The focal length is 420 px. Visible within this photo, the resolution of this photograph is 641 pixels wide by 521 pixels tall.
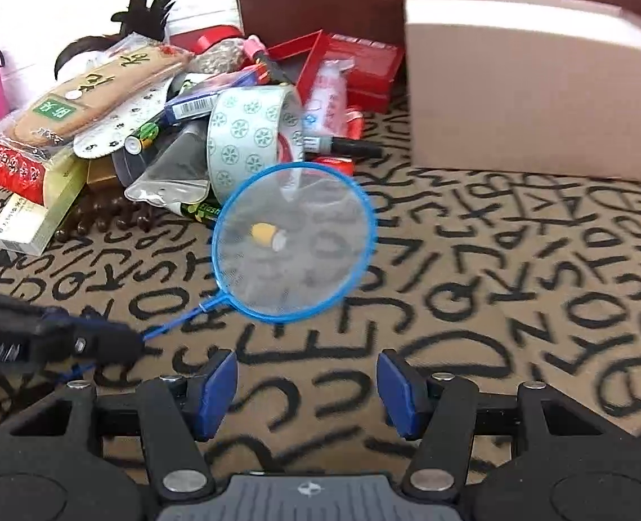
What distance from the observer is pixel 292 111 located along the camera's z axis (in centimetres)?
28.4

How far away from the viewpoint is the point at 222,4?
48.9 centimetres

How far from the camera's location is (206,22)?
0.51 metres

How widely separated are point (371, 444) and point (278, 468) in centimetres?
3.8

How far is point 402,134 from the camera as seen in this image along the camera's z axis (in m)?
0.37

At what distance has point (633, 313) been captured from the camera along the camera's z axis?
181 mm

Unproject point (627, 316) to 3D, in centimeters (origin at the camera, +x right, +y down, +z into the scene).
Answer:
(16.5, 3.0, 18.1)

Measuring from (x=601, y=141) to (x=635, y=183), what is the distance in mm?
57

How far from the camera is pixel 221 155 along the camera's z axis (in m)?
0.25

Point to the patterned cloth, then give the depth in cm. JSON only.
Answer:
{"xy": [551, 298], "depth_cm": 20.0}

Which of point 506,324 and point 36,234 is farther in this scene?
point 36,234

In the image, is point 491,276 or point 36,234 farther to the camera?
point 36,234

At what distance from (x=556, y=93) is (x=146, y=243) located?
0.32 meters

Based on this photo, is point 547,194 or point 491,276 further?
point 547,194

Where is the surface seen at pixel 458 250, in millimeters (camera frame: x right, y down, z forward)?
(81, -6, 237)

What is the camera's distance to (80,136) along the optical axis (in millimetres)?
294

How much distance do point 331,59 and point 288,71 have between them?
4.8 cm

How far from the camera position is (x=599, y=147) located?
0.27m
